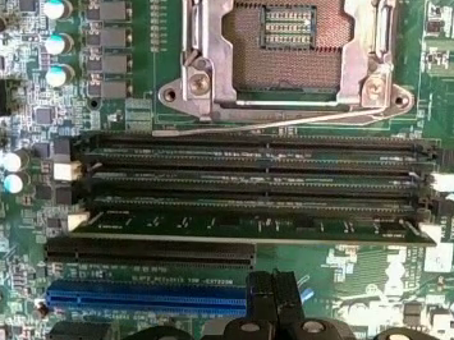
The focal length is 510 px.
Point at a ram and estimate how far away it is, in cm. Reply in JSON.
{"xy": [255, 226], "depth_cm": 19.7}
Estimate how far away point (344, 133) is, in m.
0.206
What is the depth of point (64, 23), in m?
0.204
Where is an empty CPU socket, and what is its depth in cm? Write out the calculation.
Pixel: (285, 21)
Endpoints: (184, 20), (396, 22)
Apparent size = √((396 − 184)² + (22 − 20)²) = 212 px
True size ≈ 8.2 cm
Depth = focal length × true size / apparent size = 510 × 8.2 / 212 = 19.7 cm
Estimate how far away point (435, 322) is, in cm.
21.9
